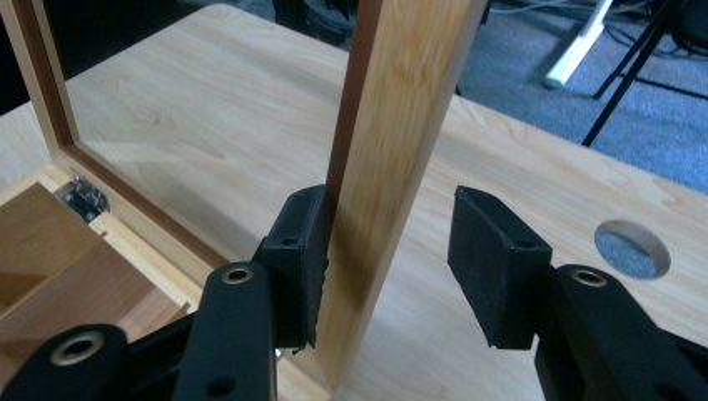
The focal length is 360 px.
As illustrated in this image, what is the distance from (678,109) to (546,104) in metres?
0.43

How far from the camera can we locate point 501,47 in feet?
4.79

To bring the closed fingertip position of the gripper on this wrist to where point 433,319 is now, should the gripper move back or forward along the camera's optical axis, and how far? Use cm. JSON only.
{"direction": "forward", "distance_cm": 12.5}

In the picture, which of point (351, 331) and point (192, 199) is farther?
point (192, 199)

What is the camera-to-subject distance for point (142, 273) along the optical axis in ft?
0.60

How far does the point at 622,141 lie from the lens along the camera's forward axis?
113.5cm

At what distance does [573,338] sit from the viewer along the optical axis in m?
0.06

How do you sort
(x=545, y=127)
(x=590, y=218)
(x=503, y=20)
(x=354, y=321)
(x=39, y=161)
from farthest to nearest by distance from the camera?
(x=503, y=20)
(x=545, y=127)
(x=39, y=161)
(x=590, y=218)
(x=354, y=321)

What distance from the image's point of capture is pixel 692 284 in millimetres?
246

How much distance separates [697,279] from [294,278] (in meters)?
0.31

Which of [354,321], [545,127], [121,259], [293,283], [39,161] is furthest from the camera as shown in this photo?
[545,127]

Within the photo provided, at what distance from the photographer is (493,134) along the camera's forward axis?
0.34 m

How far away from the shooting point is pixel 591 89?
1283mm

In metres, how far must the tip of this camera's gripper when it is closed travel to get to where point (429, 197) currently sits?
0.19

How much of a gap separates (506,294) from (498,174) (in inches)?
10.01

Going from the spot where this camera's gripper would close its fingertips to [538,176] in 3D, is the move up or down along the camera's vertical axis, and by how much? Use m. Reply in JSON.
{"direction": "up", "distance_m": 0.027}

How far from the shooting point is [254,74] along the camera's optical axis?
0.40 m

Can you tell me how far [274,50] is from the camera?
425mm

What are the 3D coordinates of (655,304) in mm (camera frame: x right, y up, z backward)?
(200, -70, -239)

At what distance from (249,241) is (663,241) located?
308 millimetres

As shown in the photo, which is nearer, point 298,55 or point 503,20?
point 298,55

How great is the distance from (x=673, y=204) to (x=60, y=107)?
1.412 feet

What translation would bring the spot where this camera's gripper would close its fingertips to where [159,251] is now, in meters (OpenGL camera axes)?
(-0.109, -0.020, -0.075)

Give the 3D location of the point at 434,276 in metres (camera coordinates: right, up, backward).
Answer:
(0.057, -0.054, -0.255)

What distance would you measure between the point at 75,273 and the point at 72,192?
5.3 cm

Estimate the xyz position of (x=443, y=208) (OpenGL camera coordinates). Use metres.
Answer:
(0.071, -0.006, -0.289)

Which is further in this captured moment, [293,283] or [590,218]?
[590,218]
